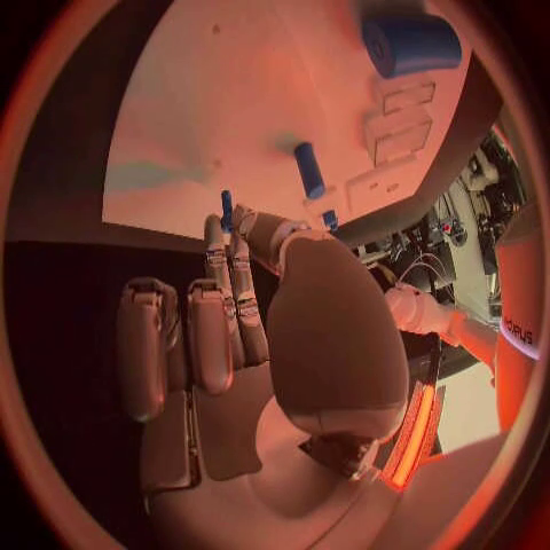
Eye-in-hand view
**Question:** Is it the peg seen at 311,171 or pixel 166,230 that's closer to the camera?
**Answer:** The peg seen at 311,171 is in front.

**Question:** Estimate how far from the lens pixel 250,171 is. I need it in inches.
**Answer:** Estimated at 5.4 inches.

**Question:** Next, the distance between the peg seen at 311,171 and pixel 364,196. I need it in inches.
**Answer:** 6.8 inches or so.

